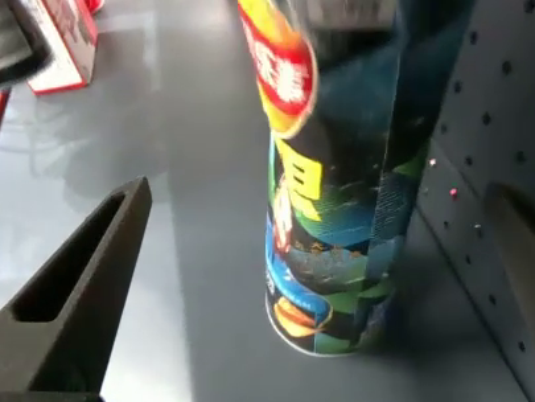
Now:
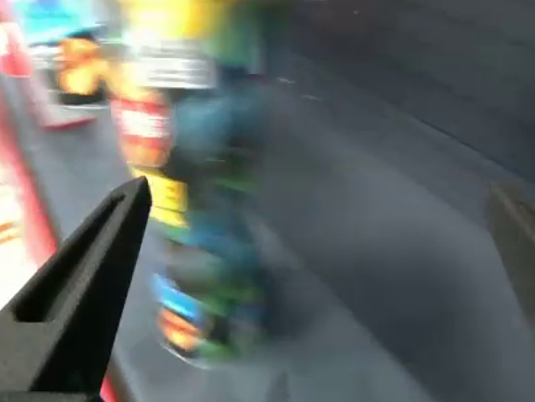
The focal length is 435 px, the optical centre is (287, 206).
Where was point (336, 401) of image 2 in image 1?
out of view
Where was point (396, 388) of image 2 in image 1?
out of view
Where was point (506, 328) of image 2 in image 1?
out of view
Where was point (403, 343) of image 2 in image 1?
out of view
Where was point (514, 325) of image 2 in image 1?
out of view
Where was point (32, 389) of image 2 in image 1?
on the gripper
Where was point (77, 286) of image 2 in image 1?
on the gripper
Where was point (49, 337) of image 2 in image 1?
on the gripper
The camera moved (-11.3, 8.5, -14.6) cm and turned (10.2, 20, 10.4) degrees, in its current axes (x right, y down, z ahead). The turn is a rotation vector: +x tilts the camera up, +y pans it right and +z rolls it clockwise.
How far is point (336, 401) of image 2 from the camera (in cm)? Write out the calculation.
Match in image 1: out of view, so can't triangulate
Depth ≈ 24.7 cm
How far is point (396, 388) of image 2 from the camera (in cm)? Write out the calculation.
Match in image 1: out of view, so can't triangulate
Depth ≈ 25.5 cm
